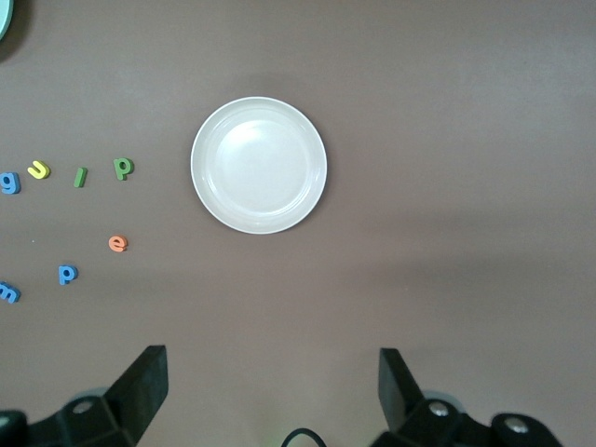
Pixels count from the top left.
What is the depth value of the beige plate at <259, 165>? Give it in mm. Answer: I'd estimate 544 mm.
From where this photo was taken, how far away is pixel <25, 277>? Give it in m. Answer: That's 0.598 m.
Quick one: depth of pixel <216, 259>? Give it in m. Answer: The camera is 0.585 m from pixel <216, 259>.
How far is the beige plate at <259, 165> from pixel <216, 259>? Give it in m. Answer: approx 0.168 m
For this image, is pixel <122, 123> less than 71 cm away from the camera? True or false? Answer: true
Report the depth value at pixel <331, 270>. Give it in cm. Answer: 58.3 cm, roughly.
